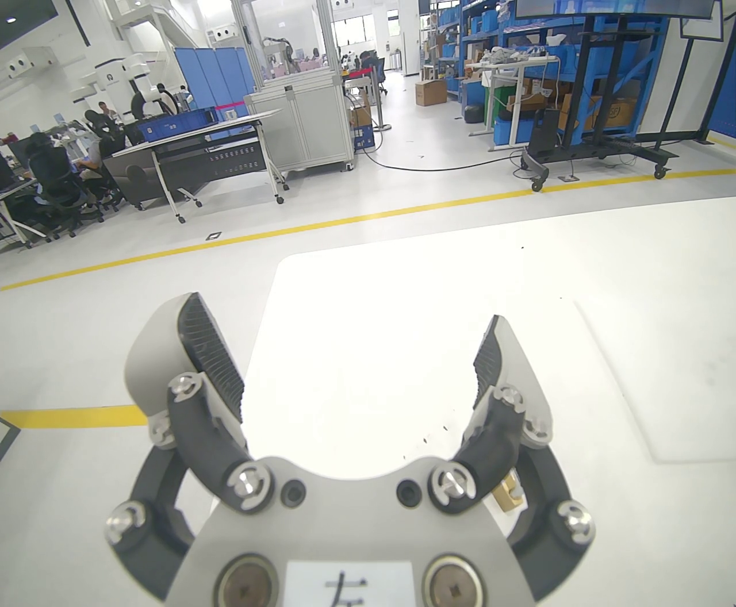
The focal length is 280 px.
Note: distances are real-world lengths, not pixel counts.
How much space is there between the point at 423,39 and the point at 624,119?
5.439 meters

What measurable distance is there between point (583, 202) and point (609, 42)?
43.55 inches

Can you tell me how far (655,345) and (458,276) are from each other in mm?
237

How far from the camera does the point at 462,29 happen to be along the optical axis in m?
4.162

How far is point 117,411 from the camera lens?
3.942ft

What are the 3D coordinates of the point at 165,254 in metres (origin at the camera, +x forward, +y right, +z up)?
(2.237, -1.604, 0.409)

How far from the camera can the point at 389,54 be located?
5.789 metres

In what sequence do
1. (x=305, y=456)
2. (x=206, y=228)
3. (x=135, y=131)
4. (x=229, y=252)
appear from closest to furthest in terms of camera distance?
1. (x=305, y=456)
2. (x=229, y=252)
3. (x=206, y=228)
4. (x=135, y=131)

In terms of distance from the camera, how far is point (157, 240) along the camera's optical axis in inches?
97.74

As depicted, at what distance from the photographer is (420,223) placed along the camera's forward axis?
1.912m

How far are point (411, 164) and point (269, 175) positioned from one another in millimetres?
1412

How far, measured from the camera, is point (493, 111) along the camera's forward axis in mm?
3013

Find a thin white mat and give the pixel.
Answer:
[661,373]

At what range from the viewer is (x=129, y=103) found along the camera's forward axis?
288.5cm

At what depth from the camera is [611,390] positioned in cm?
26.2

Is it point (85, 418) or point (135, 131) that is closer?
point (85, 418)

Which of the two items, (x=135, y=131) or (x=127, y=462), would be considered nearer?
(x=127, y=462)

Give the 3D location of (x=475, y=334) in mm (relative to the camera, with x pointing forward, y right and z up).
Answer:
(335, 145, -37)
